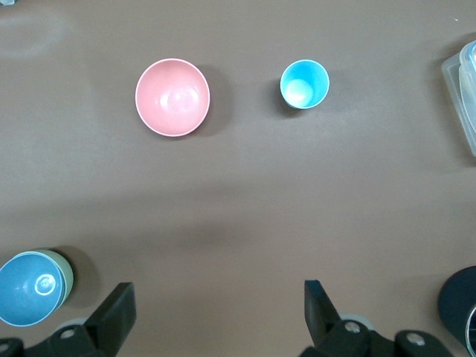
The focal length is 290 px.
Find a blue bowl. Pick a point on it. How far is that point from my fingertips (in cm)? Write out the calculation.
Where the fingertips would meet: at (220, 284), depth: about 16.4 cm
Blue bowl: at (305, 79), depth: about 52.8 cm
Forward = object depth - fingertip depth = 52.8 - 16.4 = 36.4 cm
Right of the fingertips: about 13.1 cm
Down from the fingertips: about -24.3 cm
Straight-line distance = sqrt(forward^2 + right^2 + down^2) = sqrt(36.4^2 + 13.1^2 + (-24.3)^2) = 45.7 cm
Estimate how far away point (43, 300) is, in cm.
58.0
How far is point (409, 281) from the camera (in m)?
0.558
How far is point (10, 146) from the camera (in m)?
0.600
